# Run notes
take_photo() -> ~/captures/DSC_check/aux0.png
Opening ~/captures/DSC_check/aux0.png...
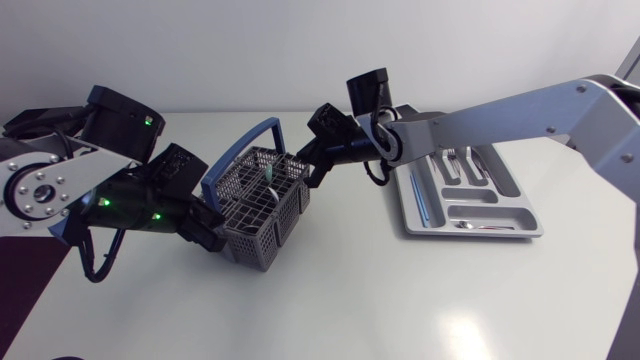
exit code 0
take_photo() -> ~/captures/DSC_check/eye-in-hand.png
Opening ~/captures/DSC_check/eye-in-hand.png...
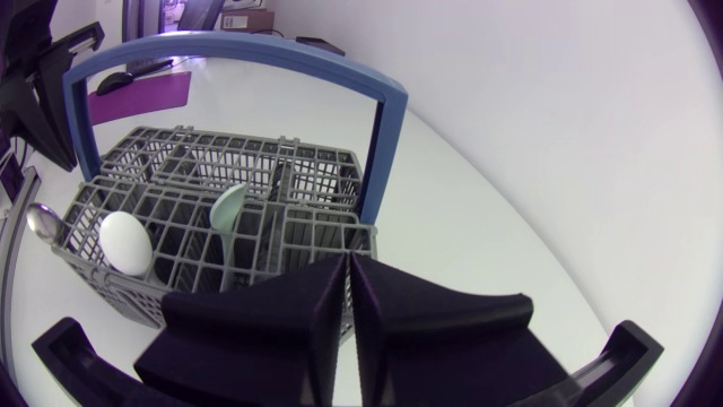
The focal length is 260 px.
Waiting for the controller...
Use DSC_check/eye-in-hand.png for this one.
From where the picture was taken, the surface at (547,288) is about 12.1 inches away.
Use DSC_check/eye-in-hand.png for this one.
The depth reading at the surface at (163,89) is 18.6 inches.
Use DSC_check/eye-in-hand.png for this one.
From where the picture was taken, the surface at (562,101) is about 12.9 inches away.
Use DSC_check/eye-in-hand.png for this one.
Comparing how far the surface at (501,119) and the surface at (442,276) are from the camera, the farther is the surface at (501,119).
